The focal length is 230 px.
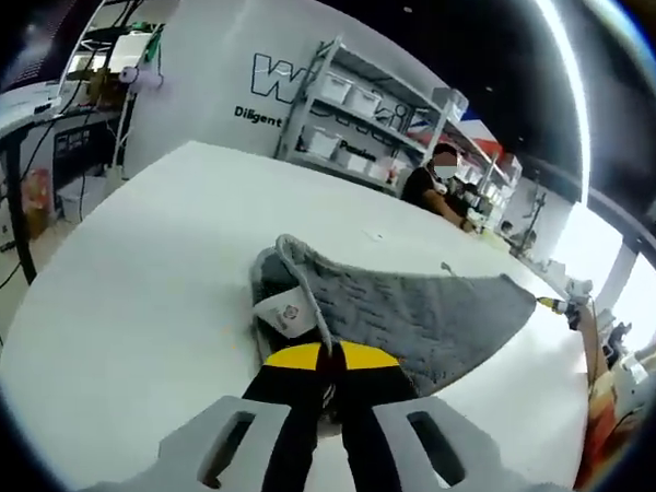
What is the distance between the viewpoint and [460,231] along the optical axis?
1.192m

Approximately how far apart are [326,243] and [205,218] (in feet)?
0.584

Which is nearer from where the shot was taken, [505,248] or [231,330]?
[231,330]

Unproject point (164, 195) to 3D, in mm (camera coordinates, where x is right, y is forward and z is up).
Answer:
(-244, 277, 74)

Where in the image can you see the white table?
(128,296)

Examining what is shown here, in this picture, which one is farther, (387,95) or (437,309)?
(387,95)

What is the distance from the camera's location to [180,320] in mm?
134

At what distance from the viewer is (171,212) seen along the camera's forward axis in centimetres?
24.7

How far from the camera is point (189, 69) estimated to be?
57.70 inches

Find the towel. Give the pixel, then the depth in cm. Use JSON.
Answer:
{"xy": [434, 313], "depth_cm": 26.0}

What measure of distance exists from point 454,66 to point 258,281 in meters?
3.537

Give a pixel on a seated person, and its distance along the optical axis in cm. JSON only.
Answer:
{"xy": [434, 187], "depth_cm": 163.9}

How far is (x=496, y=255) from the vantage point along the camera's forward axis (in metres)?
1.078

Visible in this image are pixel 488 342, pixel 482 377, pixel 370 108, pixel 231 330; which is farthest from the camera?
pixel 370 108

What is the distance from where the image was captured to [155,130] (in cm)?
164.7

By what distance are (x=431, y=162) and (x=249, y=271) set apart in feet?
6.273

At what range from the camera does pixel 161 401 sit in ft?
0.261

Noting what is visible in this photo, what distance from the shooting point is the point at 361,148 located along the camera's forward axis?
275.4cm

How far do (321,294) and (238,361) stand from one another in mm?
104

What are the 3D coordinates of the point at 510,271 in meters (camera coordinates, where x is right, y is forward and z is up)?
(0.841, 0.825, -0.124)
